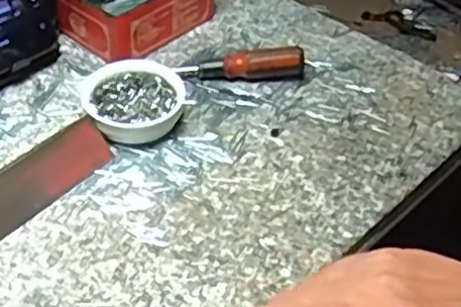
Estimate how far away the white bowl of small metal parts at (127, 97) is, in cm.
49.3
